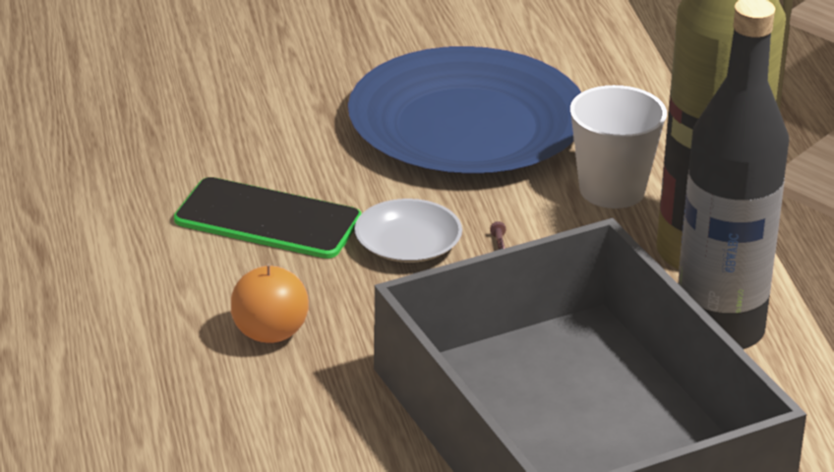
Give an estimate of the distance between the cup at (616, 143) and the bowl at (408, 230). (Unit: metres) Return JSON.
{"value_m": 0.20}
how far away is the bolt at (498, 233) from the camera in this shot
(Unit: metres) Return JSON.
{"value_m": 2.07}
Need depth of the cup at (616, 143) from the camera. (Unit: metres) Return JSON.
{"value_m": 2.07}
depth from camera for the plate at (465, 109)
(Unit: metres) Return JSON.
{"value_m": 2.24}
At what distance from the camera does the bowl at (408, 230) appear, in metres? Return JSON.
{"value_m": 2.08}
From the camera's point of view, is the spot at pixel (37, 50) or the spot at pixel (826, 326) farther away? Return JSON.
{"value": "spot at pixel (826, 326)"}
How much distance separates the camera from the spot at pixel (402, 393), in metres? Return JSON.
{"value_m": 1.88}
How far is the spot at pixel (538, 363) from where the picture was taken, in metres? Return JSON.
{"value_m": 1.93}
